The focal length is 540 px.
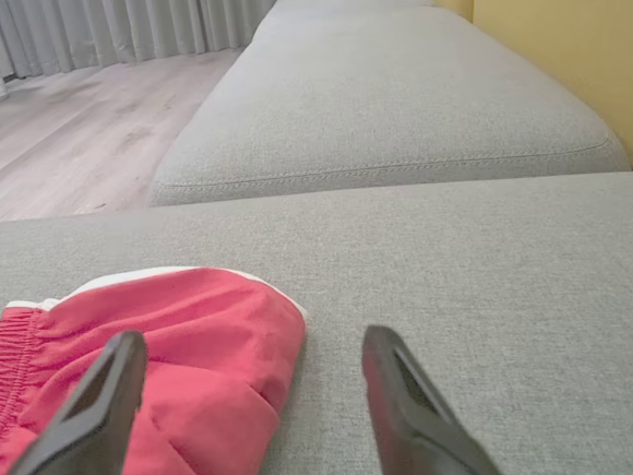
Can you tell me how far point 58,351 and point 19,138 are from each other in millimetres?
2397

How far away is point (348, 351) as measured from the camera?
256 millimetres

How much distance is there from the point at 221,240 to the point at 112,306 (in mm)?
149

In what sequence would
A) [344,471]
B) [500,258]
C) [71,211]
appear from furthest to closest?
[71,211], [500,258], [344,471]

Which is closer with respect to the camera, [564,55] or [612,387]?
[612,387]

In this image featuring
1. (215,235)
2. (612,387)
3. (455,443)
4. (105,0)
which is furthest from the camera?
(105,0)

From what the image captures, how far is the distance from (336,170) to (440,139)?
11.7cm

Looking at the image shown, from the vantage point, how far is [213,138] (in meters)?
0.687

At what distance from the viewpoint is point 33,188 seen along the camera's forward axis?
1.663m

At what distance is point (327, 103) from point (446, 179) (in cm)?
19.9

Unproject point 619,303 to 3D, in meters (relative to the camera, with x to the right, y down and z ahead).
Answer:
(0.148, 0.033, 0.280)

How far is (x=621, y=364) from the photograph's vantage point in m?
0.242

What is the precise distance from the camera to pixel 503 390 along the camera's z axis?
23.0 cm

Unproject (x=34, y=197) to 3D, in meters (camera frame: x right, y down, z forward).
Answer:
(-0.874, -0.130, 1.591)

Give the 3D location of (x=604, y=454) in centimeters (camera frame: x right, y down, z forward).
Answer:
(10.5, 8.0, 20.1)

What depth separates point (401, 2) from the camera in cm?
165.5

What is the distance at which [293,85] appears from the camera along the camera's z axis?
0.809 meters

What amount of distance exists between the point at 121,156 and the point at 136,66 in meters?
1.943

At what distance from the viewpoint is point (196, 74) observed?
299.2 cm

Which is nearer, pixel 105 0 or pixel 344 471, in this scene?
pixel 344 471

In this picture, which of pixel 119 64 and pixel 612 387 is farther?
pixel 119 64

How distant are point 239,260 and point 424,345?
13.2 cm

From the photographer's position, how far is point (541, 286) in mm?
294
